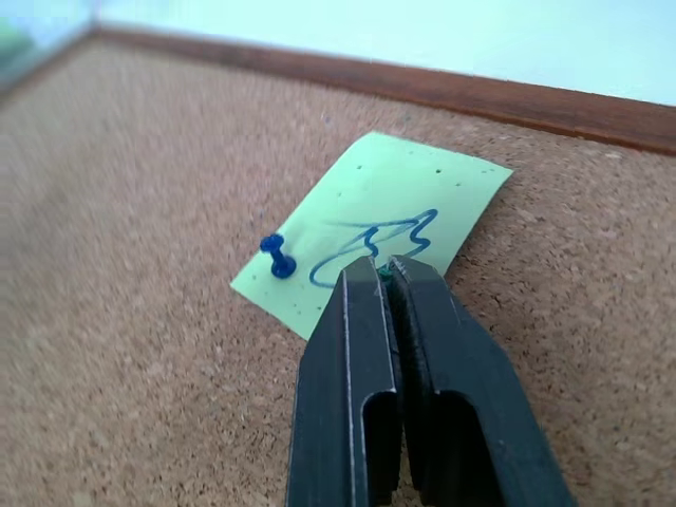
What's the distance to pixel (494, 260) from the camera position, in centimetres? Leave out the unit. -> 13.7
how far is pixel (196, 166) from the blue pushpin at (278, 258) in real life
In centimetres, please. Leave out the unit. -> 8.1
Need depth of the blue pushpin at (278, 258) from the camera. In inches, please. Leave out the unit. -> 5.9
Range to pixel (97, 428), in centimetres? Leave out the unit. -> 13.5
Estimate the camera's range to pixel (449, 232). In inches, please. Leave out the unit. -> 5.6
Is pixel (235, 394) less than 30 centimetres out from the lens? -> yep
